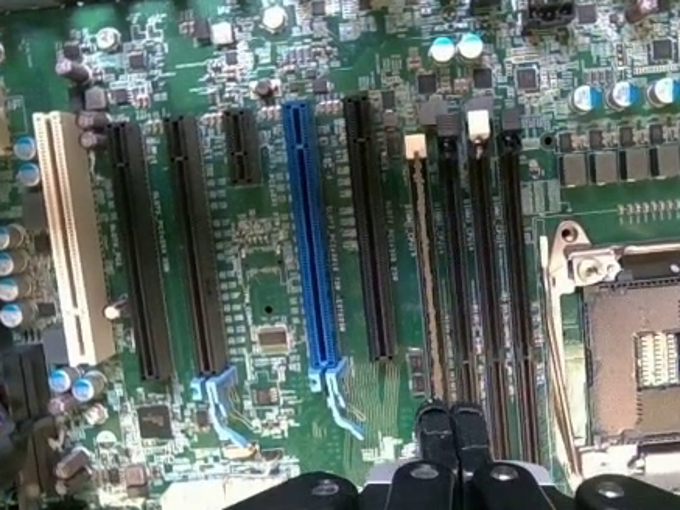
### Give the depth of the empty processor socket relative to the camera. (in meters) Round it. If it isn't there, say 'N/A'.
0.20

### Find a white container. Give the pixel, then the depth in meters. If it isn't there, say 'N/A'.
N/A

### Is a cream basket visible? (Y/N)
N

